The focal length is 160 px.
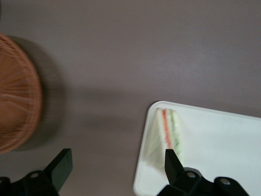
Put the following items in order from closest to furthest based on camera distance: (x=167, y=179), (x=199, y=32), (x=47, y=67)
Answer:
1. (x=199, y=32)
2. (x=47, y=67)
3. (x=167, y=179)

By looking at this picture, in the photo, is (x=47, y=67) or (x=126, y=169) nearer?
(x=47, y=67)

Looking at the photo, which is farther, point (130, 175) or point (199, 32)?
point (130, 175)

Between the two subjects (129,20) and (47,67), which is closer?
(129,20)

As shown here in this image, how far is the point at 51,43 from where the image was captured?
0.38 meters

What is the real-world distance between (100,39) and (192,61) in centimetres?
22.6

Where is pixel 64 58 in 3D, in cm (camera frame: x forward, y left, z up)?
(38.7, 16.5, 10.3)

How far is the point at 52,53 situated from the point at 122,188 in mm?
398

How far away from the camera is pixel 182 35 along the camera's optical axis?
1.203 feet

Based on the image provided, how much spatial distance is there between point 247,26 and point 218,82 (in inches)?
5.39

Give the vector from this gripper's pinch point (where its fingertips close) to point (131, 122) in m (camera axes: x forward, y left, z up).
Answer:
(0.239, -0.011, -0.005)

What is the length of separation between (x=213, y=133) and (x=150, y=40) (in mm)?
276

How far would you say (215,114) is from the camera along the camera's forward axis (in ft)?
1.27

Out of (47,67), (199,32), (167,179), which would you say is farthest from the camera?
(167,179)

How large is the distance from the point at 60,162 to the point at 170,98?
310 mm

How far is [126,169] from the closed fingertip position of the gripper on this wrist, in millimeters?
291

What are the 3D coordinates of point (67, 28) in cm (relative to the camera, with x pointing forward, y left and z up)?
(37.7, 15.4, 17.1)

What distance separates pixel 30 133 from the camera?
0.36 meters

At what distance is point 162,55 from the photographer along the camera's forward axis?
14.77 inches

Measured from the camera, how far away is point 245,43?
36.1 cm

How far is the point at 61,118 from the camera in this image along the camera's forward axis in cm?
40.9

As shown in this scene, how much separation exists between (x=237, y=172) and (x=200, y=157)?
0.339ft

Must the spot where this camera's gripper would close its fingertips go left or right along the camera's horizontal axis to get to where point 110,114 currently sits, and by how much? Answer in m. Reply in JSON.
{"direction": "left", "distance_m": 0.041}

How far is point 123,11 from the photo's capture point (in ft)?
1.20

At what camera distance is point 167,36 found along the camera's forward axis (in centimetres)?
36.8

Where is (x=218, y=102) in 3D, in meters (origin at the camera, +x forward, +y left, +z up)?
(0.384, -0.213, -0.005)

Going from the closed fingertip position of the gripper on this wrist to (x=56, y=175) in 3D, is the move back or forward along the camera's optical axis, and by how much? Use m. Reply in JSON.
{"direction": "back", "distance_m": 0.046}
